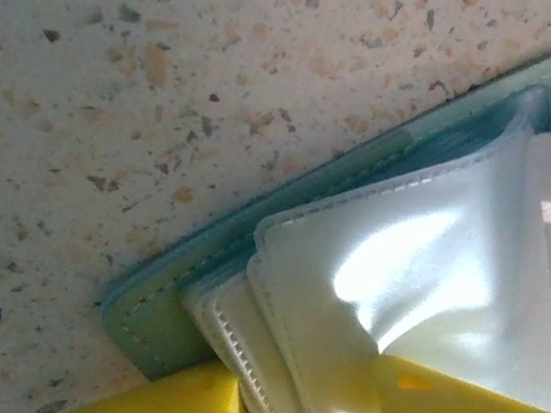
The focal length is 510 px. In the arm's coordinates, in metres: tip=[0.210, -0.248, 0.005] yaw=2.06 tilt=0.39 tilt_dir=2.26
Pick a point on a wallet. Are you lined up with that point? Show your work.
Wallet: pixel (345, 266)
Spot straight below the gripper: (307, 379)
Offset right in the picture ≈ 0.003 m
Offset up in the picture ≈ 0.028 m
Picture right, in the arm's axes = (cos(yaw), sin(yaw)) = (cos(2.06), sin(2.06)) = (-0.470, 0.883)
Picture up, in the arm's axes = (-sin(yaw), cos(yaw)) = (-0.883, -0.470)
Move = offset right * picture right + offset up * picture up = 0.003 * (-0.470, 0.883) + 0.028 * (-0.883, -0.470) = (-0.026, -0.011) m
Goal = tip + move = (0.210, -0.248) + (-0.026, -0.011) = (0.184, -0.259) m
Length of the move = sqrt((-0.026)^2 + (-0.011)^2) = 0.028 m
Lined up (within 0.02 m)? 0.028 >= 0.02, so no
